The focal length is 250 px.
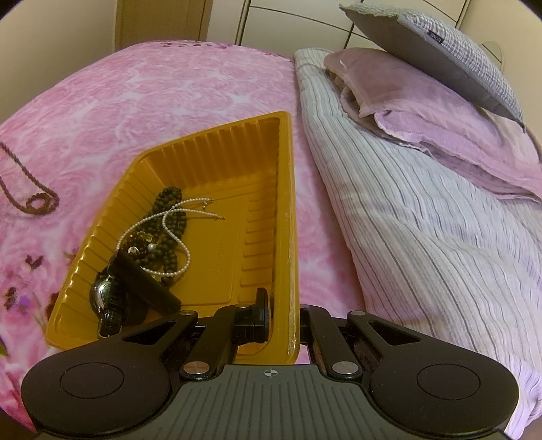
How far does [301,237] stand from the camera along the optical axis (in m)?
0.335

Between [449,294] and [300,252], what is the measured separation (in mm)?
187

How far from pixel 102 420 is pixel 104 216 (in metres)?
0.253

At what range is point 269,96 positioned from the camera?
0.645 metres

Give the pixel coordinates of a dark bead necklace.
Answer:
(180,224)

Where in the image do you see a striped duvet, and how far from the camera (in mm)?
(423, 219), 244 mm

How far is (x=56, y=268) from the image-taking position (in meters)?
0.210

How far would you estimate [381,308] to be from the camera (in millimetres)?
223

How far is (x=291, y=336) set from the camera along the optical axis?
0.306 ft

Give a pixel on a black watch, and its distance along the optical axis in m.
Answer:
(111, 294), 0.188 m

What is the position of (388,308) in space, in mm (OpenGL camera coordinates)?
(111, -71, -215)

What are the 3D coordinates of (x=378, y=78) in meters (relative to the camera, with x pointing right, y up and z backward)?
(0.207, 0.297, -0.385)

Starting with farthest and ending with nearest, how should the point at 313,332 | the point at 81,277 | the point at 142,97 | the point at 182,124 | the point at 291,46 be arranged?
the point at 291,46
the point at 142,97
the point at 182,124
the point at 81,277
the point at 313,332

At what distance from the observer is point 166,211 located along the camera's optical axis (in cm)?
27.8

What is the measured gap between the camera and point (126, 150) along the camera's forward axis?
37.6 centimetres

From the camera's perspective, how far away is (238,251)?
9.21 inches

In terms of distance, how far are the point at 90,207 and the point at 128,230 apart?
93 millimetres

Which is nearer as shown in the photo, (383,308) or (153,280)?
(153,280)

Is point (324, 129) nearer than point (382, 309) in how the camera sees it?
No

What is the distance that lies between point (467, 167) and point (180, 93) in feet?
2.344
